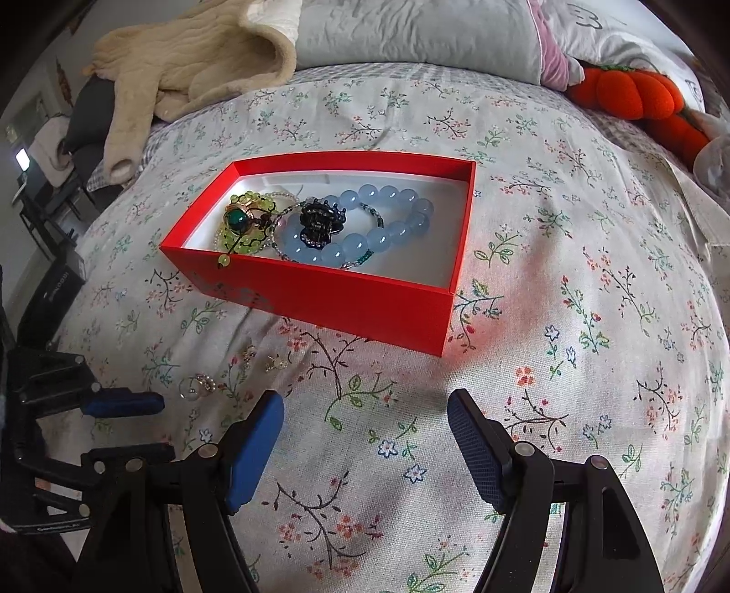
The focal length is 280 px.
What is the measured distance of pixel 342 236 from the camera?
0.140 m

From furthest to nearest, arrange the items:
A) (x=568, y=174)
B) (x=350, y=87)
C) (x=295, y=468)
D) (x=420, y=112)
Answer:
(x=350, y=87) > (x=420, y=112) > (x=568, y=174) > (x=295, y=468)

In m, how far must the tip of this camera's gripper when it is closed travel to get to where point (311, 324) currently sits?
0.056

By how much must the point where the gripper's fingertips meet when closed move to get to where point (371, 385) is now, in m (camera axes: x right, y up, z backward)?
(0.001, 0.006, -0.002)

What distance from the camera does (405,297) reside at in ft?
0.329

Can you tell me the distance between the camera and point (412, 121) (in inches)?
11.18

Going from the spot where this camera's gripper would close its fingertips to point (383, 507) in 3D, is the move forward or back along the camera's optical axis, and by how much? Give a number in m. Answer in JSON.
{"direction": "back", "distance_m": 0.024}

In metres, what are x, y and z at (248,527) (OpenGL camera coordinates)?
(-0.057, -0.101, -0.101)

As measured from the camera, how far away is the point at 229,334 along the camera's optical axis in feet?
0.549

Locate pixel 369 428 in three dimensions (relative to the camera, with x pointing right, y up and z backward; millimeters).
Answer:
(2, -50, -124)

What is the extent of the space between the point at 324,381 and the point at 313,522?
0.070 m

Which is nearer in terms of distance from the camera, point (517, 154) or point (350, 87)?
point (517, 154)

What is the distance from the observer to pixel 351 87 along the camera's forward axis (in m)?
0.300

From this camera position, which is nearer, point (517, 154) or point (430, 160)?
point (430, 160)

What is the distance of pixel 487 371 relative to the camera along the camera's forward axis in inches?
5.01

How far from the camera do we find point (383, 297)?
4.15 inches

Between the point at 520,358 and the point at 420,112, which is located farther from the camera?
the point at 420,112

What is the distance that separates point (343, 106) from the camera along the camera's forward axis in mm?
296

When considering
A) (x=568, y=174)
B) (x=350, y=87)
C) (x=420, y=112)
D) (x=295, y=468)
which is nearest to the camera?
(x=295, y=468)

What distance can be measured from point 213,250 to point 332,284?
10.4cm

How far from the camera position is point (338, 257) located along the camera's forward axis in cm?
12.6

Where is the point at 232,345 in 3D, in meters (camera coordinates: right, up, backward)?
(-0.085, -0.015, -0.163)

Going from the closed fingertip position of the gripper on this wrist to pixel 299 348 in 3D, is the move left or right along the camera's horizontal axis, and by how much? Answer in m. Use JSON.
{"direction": "left", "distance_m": 0.037}

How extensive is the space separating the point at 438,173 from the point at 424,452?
146 millimetres

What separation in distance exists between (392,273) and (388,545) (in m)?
0.122

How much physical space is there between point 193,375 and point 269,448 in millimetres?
99

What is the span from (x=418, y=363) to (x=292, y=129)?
1.237 ft
